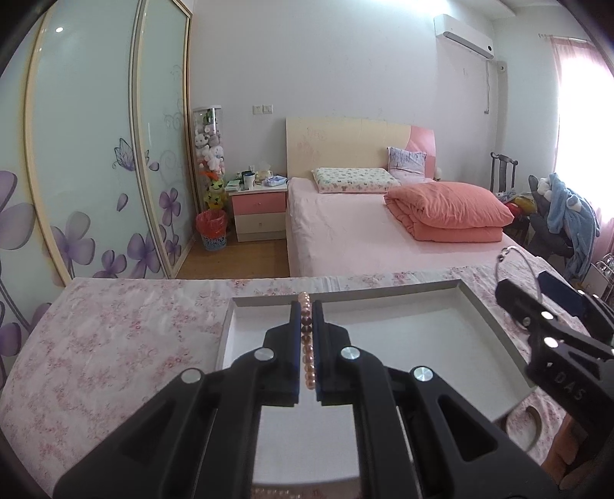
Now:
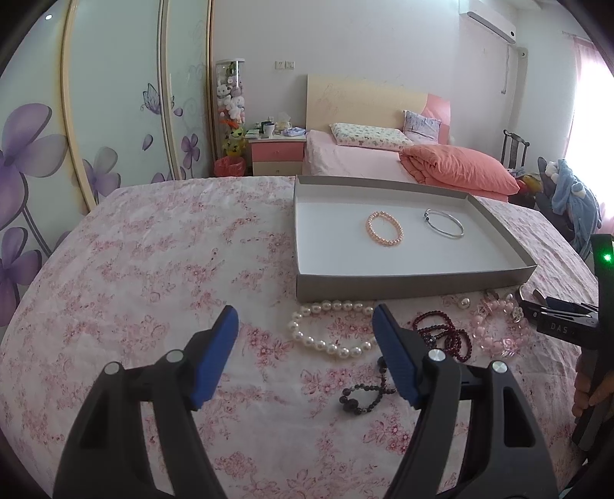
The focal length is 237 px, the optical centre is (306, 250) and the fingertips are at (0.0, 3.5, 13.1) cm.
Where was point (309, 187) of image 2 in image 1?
[249, 309]
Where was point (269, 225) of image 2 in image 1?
[202, 366]
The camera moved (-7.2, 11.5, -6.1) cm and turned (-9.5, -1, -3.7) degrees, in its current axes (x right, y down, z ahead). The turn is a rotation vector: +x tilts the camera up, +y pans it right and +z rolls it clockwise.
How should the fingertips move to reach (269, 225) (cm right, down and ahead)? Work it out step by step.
Match in image 1: (202, 366)
Lens distortion: too large to triangulate
Depth by eye ≈ 29.5 cm
Right of the camera = (x - centre x) × depth / focal length = (269 - 306) × 29.5 / 237 = -4.6 cm
Down from the camera = (y - centre y) × depth / focal length = (225 - 250) × 29.5 / 237 = -3.1 cm
From the fingertips = (right, down, depth) - fingertips = (-4.6, -3.1, 29.5) - (0.0, 3.5, 13.1) = (-4.6, -6.6, 16.4) cm
Between the fingers? no
